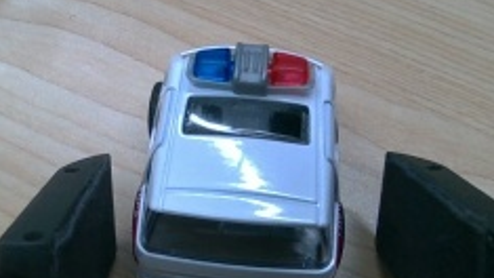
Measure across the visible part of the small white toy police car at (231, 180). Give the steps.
Real size ≈ 3.3 cm
Opposite edges: (146, 170), (338, 194)
Apparent size = √((338 - 146)² + (194 - 170)²) = 193 px
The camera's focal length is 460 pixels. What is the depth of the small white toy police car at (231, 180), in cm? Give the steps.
Distance from the camera = focal length · real size / apparent size = 460 · 3.3 / 193 = 7.9 cm
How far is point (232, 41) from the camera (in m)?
0.14
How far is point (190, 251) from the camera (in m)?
0.07
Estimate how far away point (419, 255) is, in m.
0.08
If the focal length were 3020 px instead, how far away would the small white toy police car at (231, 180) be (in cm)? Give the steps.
Distance from the camera = focal length · real size / apparent size = 3020 · 3.3 / 193 = 51.6 cm
